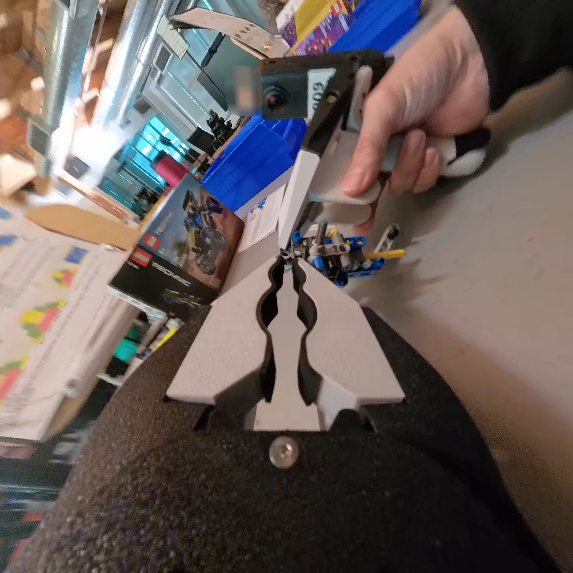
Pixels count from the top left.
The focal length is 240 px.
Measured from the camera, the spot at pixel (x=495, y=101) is 15.8 cm away.
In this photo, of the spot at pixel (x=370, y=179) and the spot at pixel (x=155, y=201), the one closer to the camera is the spot at pixel (x=370, y=179).
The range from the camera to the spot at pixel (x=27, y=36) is 355.7 cm.
